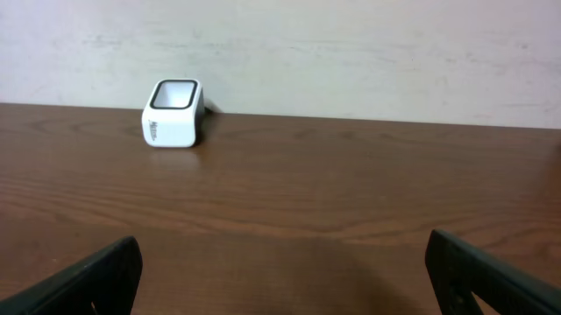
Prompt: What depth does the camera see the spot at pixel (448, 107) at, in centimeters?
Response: roughly 57.4 cm

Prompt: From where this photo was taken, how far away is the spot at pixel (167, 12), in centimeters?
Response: roughly 52.9 cm

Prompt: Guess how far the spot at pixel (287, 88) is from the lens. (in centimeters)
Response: roughly 58.3 cm

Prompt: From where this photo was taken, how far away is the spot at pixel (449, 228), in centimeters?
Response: roughly 32.9 cm

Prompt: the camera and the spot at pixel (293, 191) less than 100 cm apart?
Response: yes

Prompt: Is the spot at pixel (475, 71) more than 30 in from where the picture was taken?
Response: no

